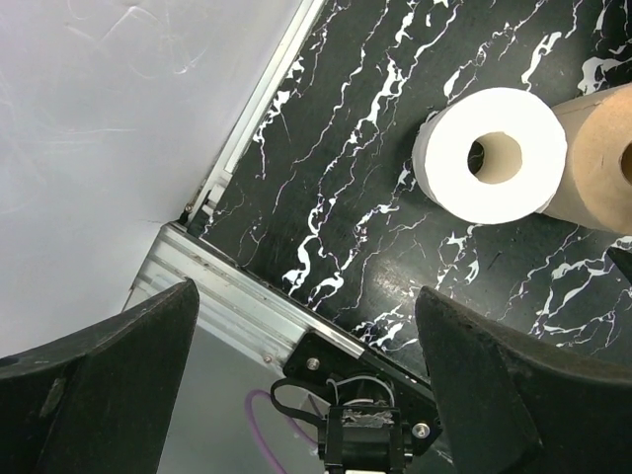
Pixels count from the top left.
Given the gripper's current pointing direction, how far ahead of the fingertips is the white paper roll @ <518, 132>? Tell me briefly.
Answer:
It's 0.168 meters.
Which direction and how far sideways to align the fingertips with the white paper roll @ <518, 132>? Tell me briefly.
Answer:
0.159 meters to the right.
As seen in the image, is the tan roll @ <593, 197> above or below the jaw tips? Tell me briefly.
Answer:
In the image, the tan roll @ <593, 197> is above the jaw tips.
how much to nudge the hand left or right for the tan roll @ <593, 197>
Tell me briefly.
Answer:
Approximately 0.215 meters to the right.
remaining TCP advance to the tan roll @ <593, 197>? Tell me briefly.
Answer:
I'd say 0.130 meters.
